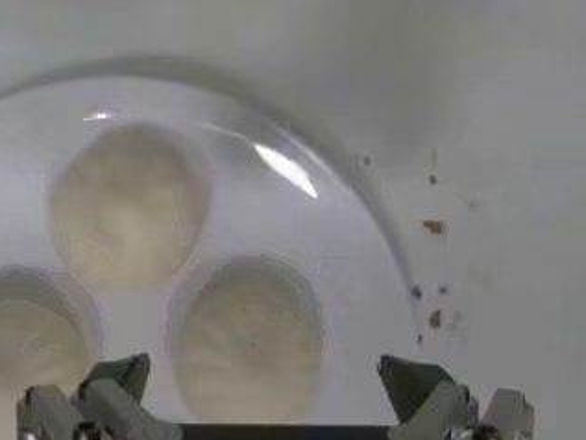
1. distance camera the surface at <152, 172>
The camera sees the surface at <152, 172> at a depth of 329 millimetres.
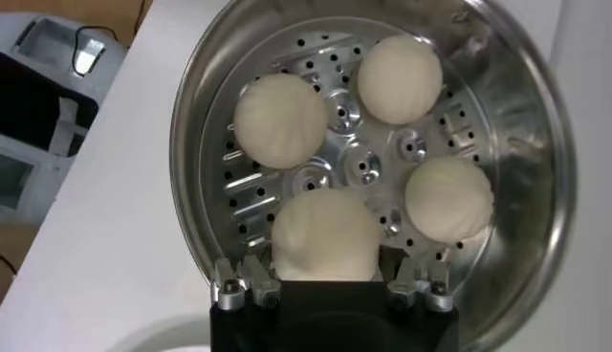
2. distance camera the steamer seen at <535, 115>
The camera sees the steamer seen at <535, 115> at a depth of 243 millimetres.
